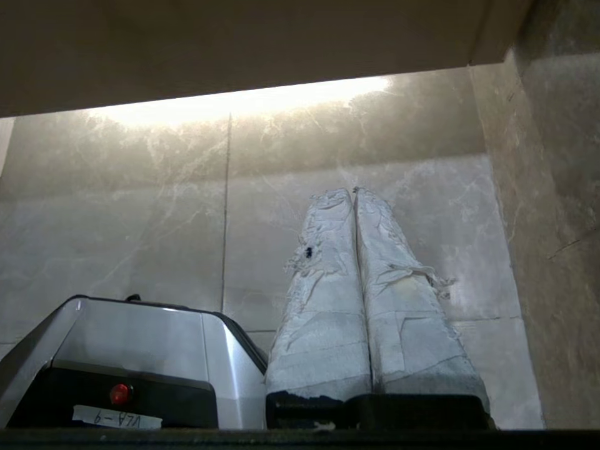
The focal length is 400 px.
A string stretched from the point at column 168, row 342 to the point at column 152, row 356 would measure 2.7 centimetres.
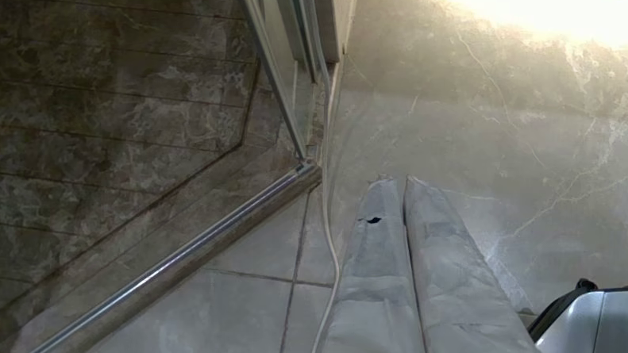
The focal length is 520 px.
A string stretched from the point at column 90, row 94 to the point at column 39, row 133 would measure 10.4 centimetres.
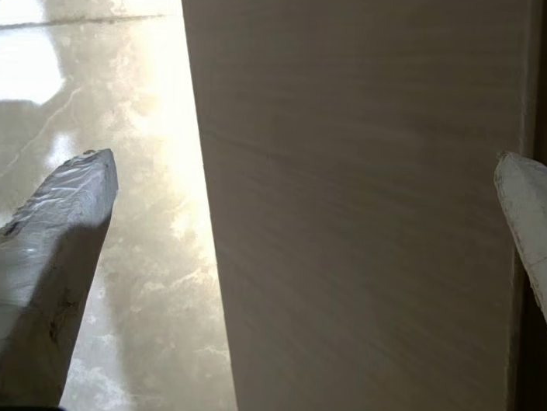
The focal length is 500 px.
A string stretched from the point at column 92, row 16 to the point at column 476, row 283 would measure 48.3 centimetres.
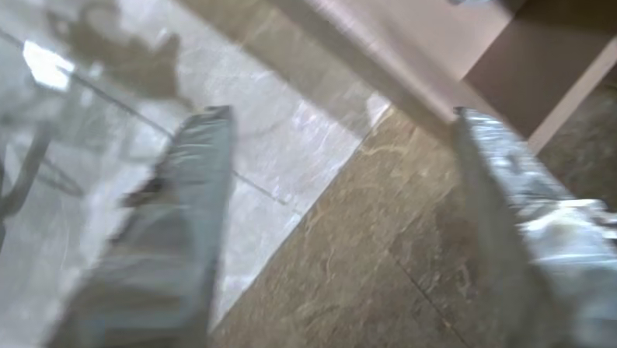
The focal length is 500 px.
A string stretched from the point at column 366, row 336 to the point at column 240, row 338 would measure 27.3 centimetres.
